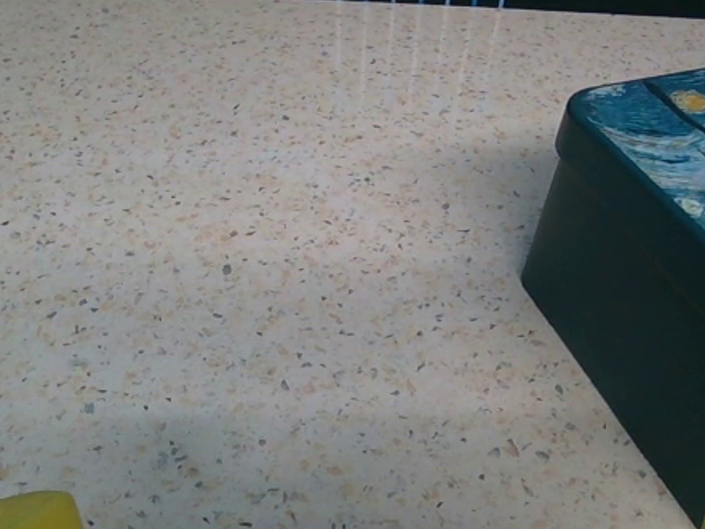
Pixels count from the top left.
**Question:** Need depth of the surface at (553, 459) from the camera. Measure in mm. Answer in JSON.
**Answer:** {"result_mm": 183}

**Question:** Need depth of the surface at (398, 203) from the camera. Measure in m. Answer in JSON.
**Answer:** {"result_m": 0.268}

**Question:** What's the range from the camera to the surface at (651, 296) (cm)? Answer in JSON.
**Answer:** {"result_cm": 16.5}

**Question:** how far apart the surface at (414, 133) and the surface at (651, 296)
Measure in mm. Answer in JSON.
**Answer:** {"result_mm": 166}

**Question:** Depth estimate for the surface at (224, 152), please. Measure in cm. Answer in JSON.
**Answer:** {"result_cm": 29.1}

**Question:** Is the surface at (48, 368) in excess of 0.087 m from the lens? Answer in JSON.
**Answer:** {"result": true}

